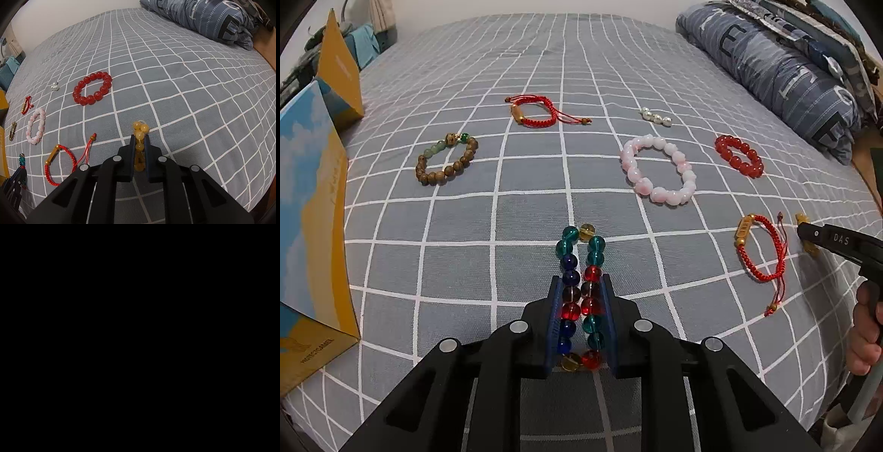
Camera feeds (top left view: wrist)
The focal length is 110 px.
Checking the point at column 204, row 125 against the point at column 189, row 88, the one with less depth is the point at column 204, row 125.
Checking the point at column 97, row 46 against the point at column 121, row 177, the one with less depth is the point at column 121, row 177.
Checking the point at column 55, row 131 against the point at column 120, row 39, the one with less depth is the point at column 55, row 131.
The z-distance from the camera to the point at column 177, row 89 is 0.155 metres.
The distance separating the point at column 120, row 39 and the point at column 189, row 88 is roughly 0.297 metres.
The Euclidean distance from the point at column 97, row 46 to the point at column 55, row 131 measures 0.306 metres.
